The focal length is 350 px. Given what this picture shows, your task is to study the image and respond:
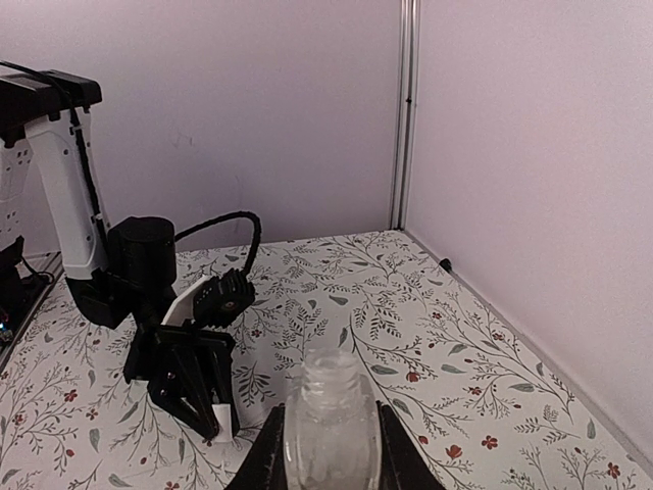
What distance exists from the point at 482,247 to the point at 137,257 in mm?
493

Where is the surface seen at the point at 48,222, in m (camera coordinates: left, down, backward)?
(0.610, -0.046, -0.587)

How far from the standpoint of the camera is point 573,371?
34.7 cm

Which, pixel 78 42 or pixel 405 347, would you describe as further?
pixel 78 42

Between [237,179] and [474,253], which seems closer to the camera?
[474,253]

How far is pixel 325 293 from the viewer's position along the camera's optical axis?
51.7cm

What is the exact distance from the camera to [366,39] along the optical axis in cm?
61.6

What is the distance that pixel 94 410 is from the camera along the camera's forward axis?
0.939 feet

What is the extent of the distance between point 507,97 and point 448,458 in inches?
18.38

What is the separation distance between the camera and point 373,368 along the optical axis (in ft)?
1.245

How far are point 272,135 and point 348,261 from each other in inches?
11.27

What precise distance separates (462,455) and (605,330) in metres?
0.224

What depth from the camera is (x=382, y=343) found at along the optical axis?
1.368 feet

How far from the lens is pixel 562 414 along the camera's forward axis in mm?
291

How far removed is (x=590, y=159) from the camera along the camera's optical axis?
31.6 cm

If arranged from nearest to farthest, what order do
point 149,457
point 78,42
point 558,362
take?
point 149,457
point 558,362
point 78,42

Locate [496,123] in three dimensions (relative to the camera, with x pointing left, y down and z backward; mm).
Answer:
(-253, -181, -461)
